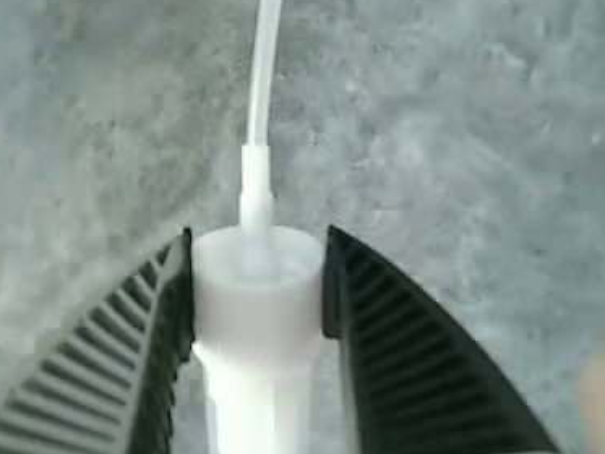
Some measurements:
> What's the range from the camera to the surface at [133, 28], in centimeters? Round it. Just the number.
17
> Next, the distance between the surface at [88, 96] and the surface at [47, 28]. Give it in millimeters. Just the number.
19
